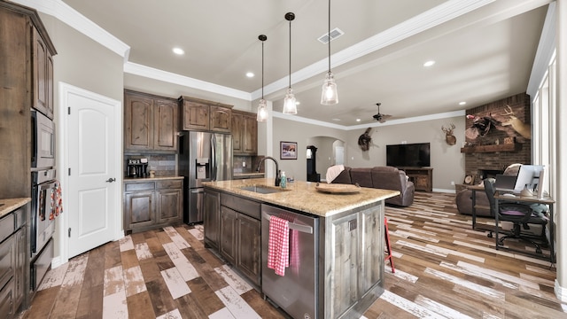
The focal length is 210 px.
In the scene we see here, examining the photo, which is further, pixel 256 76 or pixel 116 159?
pixel 256 76

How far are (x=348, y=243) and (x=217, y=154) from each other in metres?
3.33

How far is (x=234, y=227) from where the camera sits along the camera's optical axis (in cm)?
221

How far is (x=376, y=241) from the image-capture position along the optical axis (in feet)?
5.98

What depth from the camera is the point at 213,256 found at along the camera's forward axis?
265 centimetres

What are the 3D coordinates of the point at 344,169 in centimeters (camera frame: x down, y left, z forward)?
(28, -165, 577)

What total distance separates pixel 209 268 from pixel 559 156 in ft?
11.3

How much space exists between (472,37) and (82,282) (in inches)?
215

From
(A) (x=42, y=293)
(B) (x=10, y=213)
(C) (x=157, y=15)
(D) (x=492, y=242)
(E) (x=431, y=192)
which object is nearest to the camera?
(B) (x=10, y=213)

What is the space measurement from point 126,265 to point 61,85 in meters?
2.21

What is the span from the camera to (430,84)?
4719mm

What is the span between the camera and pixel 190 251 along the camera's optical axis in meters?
2.81

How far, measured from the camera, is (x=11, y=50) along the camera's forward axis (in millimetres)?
1665

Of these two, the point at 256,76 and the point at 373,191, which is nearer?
the point at 373,191

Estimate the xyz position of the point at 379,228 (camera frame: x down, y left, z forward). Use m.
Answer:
(0.61, -0.85, 1.87)

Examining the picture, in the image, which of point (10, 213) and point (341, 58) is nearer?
point (10, 213)

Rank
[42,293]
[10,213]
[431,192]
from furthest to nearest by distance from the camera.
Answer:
[431,192] → [42,293] → [10,213]

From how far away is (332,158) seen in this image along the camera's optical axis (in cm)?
1099

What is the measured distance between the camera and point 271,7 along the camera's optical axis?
2395 millimetres

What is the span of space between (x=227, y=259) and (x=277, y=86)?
11.5 ft

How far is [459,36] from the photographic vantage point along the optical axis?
9.38 ft

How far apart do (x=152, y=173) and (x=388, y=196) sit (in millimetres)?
3864

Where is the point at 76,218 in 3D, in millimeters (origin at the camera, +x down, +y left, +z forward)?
(732, 2570, 2629)
